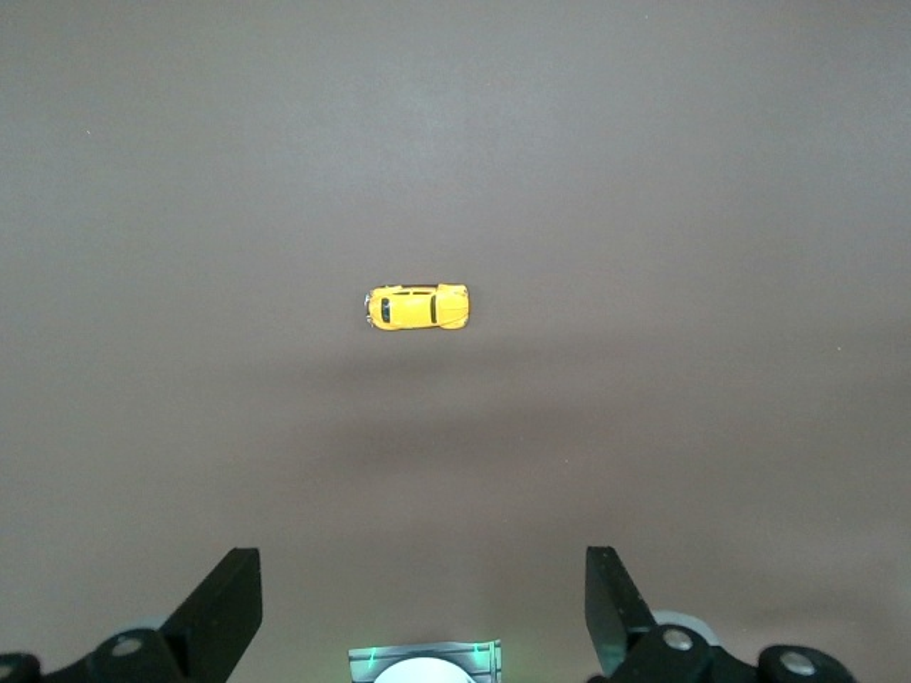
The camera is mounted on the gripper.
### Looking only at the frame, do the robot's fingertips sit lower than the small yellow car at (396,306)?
Yep

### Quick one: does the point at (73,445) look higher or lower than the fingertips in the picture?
Higher

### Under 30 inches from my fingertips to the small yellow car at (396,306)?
Yep

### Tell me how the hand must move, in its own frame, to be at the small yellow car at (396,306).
Left: 2.2 inches; up: 2.7 inches; forward: 16.3 inches

